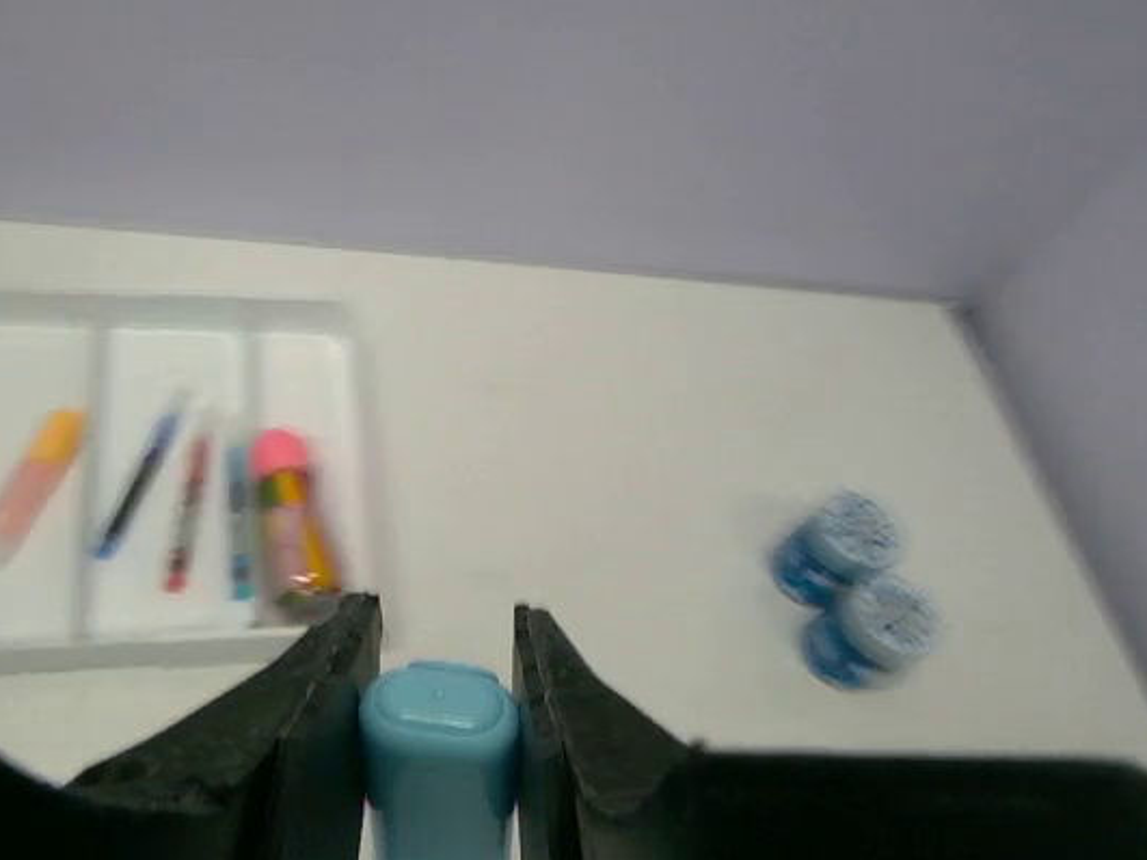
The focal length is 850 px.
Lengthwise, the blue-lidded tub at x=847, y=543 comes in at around 4 inches.
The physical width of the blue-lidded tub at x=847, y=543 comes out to 2 inches.
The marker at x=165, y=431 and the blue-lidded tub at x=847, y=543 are 19 inches apart.
